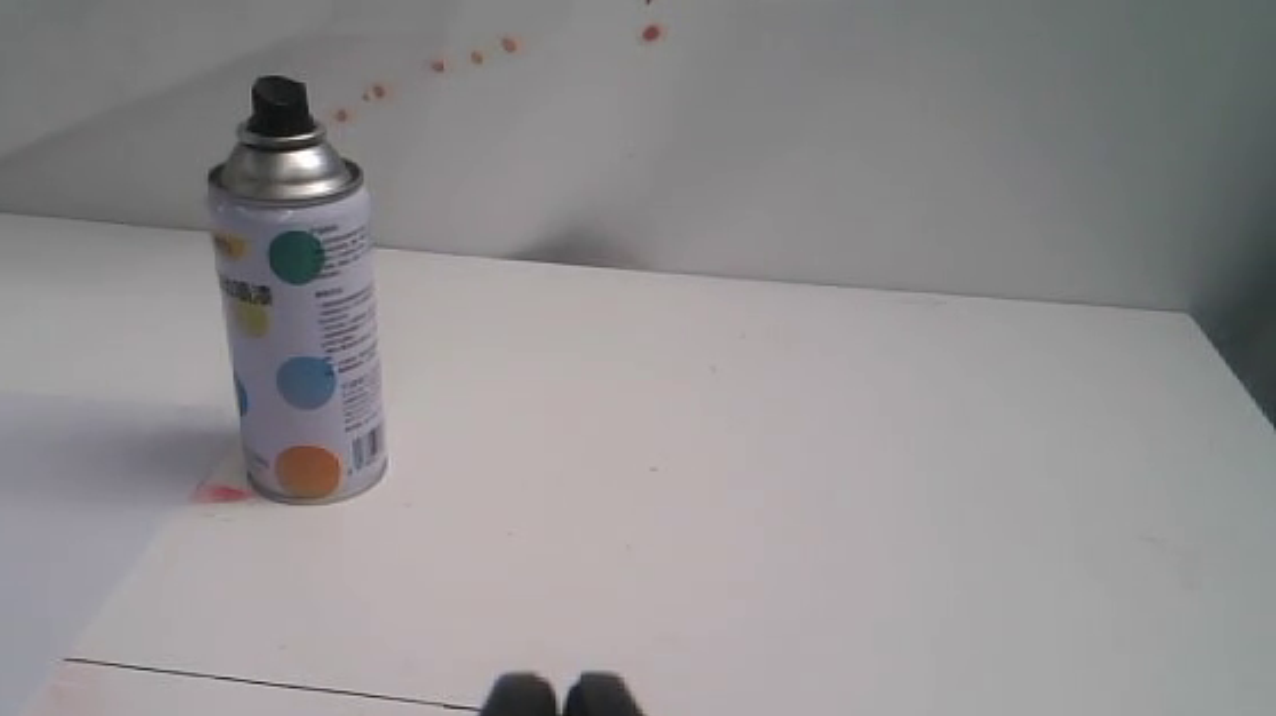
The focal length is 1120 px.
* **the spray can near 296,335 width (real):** 6 centimetres
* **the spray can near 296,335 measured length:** 17 centimetres
